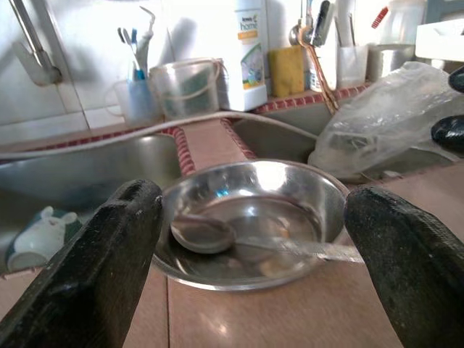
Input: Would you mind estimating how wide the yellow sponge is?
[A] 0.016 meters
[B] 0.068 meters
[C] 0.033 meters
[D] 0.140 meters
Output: B
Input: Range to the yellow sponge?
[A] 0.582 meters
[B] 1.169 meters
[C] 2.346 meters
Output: A
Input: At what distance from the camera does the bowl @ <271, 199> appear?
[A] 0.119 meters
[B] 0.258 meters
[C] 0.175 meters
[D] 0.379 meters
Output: B
